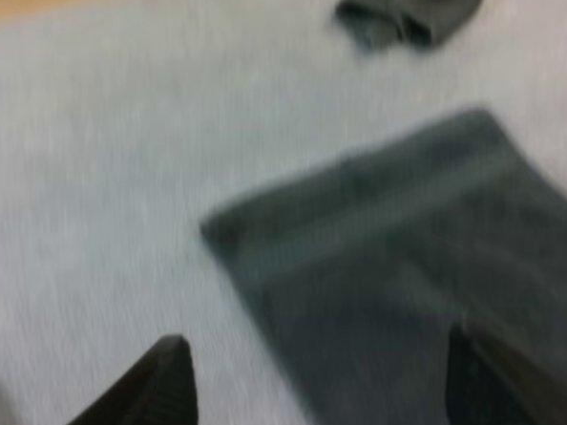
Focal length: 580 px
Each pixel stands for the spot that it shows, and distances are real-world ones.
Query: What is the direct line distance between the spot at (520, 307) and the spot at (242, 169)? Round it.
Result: Approx. 20 centimetres
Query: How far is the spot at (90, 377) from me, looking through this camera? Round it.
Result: Approx. 32 centimetres
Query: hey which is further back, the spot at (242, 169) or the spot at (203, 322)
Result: The spot at (242, 169)
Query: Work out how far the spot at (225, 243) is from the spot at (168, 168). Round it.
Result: Approx. 6 centimetres
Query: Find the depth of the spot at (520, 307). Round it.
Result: Approx. 38 centimetres
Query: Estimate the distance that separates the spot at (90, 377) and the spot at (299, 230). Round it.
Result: Approx. 15 centimetres
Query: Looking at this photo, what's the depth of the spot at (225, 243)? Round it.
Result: Approx. 37 centimetres
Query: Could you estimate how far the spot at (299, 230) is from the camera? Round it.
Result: Approx. 38 centimetres
